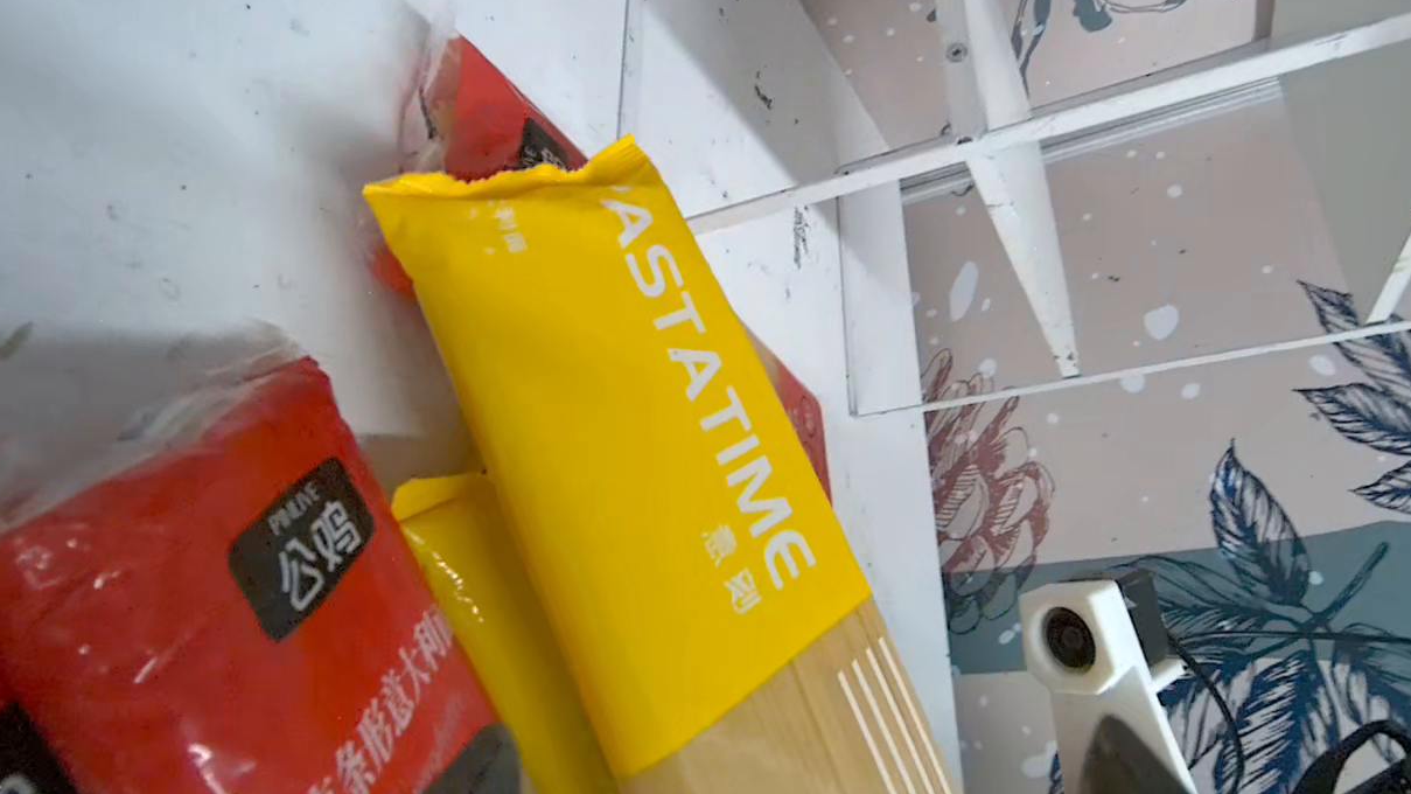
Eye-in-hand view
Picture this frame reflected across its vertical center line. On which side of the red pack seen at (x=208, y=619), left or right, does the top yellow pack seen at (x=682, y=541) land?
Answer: Left.
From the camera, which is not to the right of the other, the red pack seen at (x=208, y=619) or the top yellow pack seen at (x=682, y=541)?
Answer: The red pack.
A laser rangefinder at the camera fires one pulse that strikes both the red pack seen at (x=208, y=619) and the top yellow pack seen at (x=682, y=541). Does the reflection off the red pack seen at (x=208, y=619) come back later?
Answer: No.
